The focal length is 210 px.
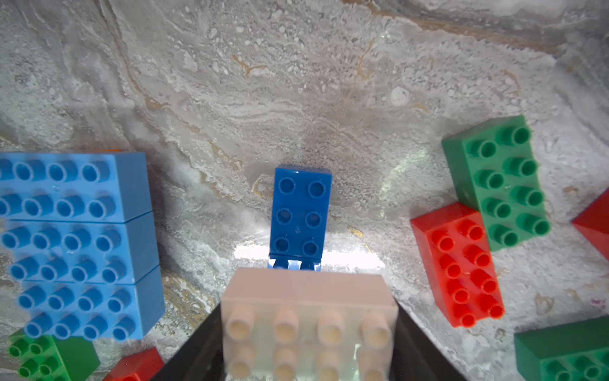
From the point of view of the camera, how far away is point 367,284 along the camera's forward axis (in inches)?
3.27

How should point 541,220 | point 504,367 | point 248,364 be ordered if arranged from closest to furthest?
point 248,364 → point 541,220 → point 504,367

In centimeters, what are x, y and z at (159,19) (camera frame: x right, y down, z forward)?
(-8.4, -8.9, 12.3)

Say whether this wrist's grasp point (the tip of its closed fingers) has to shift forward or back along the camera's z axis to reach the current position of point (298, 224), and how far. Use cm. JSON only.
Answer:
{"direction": "forward", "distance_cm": 2.7}

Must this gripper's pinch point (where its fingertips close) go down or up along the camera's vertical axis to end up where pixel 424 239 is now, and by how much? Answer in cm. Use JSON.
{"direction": "up", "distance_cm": 2.2}

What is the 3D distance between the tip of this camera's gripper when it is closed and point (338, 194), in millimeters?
66

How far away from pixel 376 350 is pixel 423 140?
0.107 m

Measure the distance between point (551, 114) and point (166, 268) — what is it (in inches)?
10.31

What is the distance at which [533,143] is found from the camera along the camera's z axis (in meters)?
0.128

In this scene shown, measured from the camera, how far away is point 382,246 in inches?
5.65

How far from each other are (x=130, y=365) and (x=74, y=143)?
0.152m

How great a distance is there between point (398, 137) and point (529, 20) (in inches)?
3.43

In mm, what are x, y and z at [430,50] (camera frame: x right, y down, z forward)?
(71, -72, 120)

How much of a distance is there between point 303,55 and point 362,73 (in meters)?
0.036

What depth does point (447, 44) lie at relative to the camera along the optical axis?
0.392ft

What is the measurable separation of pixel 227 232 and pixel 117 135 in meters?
0.090

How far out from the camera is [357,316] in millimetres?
74

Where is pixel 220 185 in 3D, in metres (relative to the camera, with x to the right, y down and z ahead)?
(-0.055, -0.001, 0.140)

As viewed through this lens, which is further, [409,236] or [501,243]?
[409,236]

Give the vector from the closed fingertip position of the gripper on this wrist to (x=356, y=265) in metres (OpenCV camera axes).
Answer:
(0.035, 0.000, 0.052)

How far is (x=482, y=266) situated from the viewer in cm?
11.8

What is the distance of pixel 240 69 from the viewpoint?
0.413 feet

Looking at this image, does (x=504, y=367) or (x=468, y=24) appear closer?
(x=468, y=24)

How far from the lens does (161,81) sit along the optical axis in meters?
0.129

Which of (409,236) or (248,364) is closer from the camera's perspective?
(248,364)

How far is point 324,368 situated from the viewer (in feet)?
0.243

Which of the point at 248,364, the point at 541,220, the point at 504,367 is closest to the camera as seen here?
the point at 248,364
